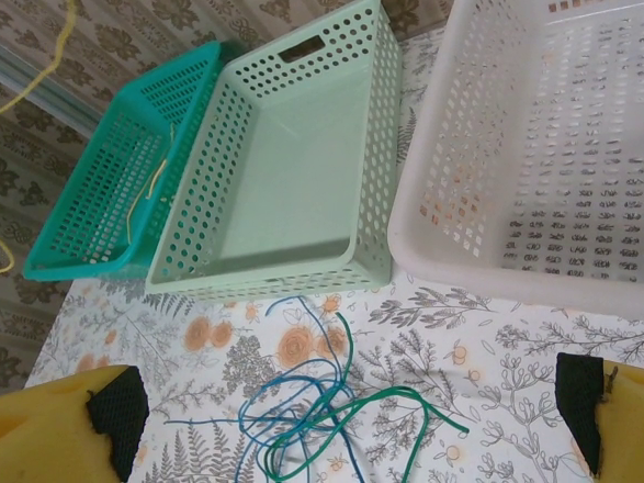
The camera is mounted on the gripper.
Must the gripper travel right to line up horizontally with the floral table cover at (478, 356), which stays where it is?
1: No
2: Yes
2
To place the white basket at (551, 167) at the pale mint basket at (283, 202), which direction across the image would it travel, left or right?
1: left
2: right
1
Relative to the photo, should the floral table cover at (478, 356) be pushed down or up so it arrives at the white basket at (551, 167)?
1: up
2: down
1
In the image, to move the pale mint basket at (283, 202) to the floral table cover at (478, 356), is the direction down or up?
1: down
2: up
1
